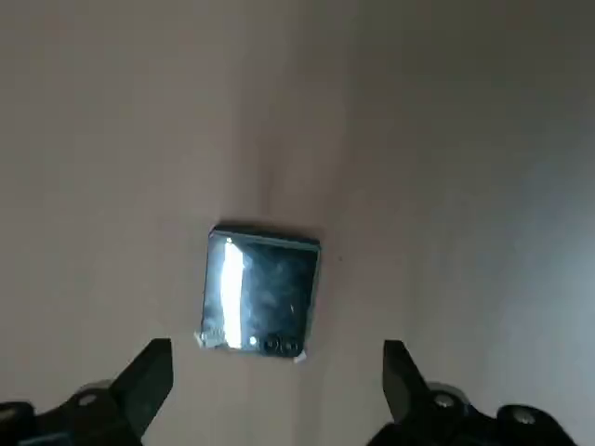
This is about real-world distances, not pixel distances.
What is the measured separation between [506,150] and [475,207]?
0.040m

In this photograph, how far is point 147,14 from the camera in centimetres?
21.8

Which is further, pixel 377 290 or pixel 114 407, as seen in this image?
pixel 377 290

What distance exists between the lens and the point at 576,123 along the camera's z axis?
0.222 meters

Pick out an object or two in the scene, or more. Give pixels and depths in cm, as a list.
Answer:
- black block [260, 292]: 24.2 cm

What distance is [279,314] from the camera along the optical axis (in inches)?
9.66

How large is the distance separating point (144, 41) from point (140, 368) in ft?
0.648

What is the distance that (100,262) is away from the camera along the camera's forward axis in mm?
253

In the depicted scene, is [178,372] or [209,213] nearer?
[209,213]

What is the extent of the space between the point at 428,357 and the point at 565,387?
10.3 cm

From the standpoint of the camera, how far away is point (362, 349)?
0.852ft

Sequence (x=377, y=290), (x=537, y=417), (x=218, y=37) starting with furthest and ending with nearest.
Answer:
(x=377, y=290)
(x=218, y=37)
(x=537, y=417)

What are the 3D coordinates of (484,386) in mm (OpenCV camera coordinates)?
(136, 116, 262)

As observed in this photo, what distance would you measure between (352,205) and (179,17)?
158 millimetres

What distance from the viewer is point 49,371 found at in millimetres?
273

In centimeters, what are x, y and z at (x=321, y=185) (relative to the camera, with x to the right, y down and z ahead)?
(1.4, -2.8, 23.6)

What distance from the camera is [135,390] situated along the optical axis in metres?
0.109

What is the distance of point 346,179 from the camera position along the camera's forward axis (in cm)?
23.5
